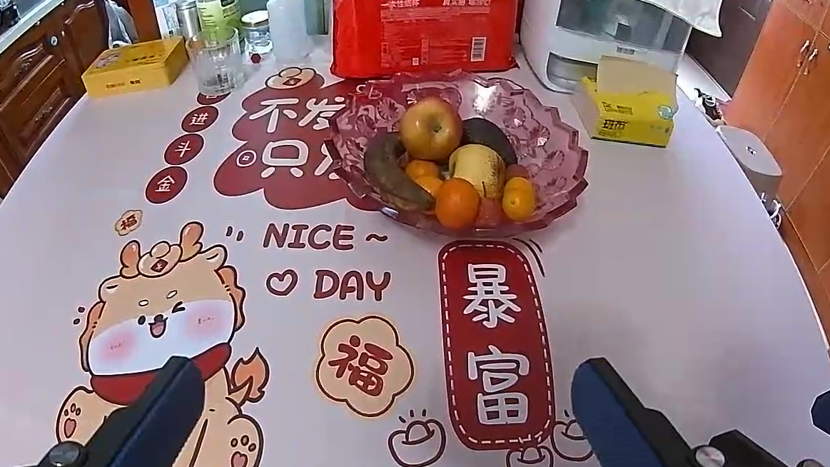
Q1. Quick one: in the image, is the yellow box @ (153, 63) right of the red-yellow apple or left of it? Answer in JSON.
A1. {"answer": "left"}

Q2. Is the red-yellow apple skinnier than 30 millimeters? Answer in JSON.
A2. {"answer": false}

